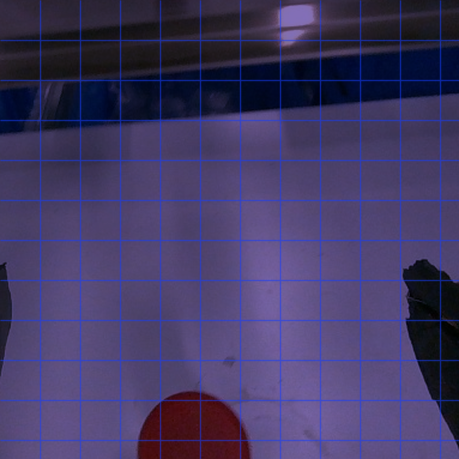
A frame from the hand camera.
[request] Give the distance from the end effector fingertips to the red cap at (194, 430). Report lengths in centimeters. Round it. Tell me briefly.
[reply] roughly 9 centimetres
